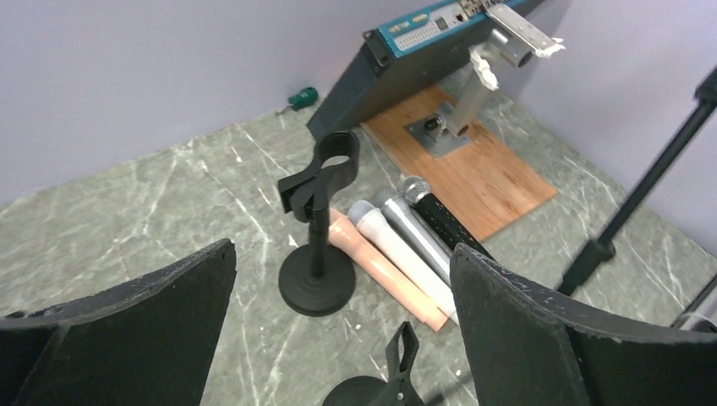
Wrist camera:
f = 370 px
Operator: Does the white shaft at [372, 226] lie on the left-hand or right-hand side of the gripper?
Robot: Right
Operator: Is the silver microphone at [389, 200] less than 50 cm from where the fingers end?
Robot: Yes
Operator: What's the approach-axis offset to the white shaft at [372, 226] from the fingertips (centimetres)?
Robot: 24.3 cm
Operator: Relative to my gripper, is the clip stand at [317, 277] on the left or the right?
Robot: Left
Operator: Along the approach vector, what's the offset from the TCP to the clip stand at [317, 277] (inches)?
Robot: 6.5 in
